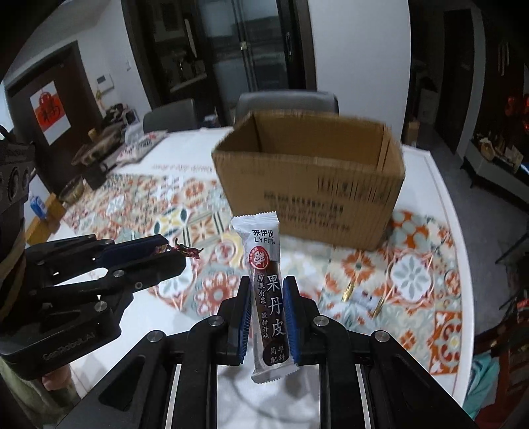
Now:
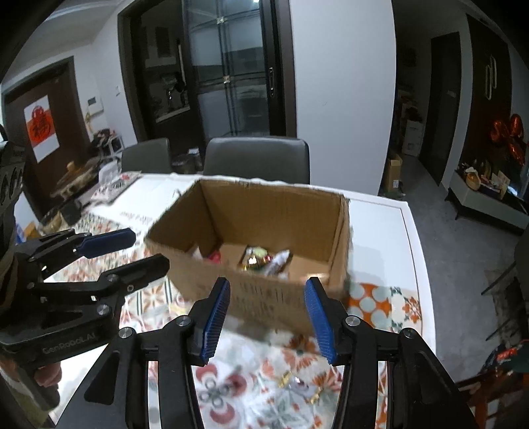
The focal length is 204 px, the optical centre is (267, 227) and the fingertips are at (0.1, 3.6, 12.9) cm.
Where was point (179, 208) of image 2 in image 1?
[233, 138]
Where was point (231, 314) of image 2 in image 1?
[289, 235]
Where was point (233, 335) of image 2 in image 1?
[293, 254]
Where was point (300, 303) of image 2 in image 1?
[369, 194]
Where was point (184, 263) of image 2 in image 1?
[259, 163]
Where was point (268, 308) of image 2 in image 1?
[338, 211]
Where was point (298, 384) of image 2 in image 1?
[362, 294]
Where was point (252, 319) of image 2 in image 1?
[309, 237]
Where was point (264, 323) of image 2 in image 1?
[322, 240]
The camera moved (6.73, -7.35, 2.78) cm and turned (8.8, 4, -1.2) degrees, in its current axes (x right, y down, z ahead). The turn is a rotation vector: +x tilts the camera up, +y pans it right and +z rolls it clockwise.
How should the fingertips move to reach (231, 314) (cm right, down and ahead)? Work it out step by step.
Same point in image 1: (289, 235)
Lens distortion: too large to triangulate
Depth ≈ 28.7 cm
Right of the camera ≈ -5.5 cm
Down from the camera ≈ 13.3 cm
From the fingertips = (right, down, depth) - fingertips = (-5.5, 13.3, 28.7) - (0.1, 3.6, 12.9) = (-5.6, 9.7, 15.8) cm
Between the fingers? no
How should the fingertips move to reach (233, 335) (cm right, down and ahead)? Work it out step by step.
Same point in image 1: (293, 254)
Lens distortion: too large to triangulate
Depth ≈ 27.2 cm
Right of the camera ≈ -5.1 cm
Down from the camera ≈ 16.3 cm
From the fingertips = (right, down, depth) - fingertips = (-5.1, 16.3, 27.2) - (0.1, 3.6, 12.9) = (-5.2, 12.7, 14.3) cm
Between the fingers? no
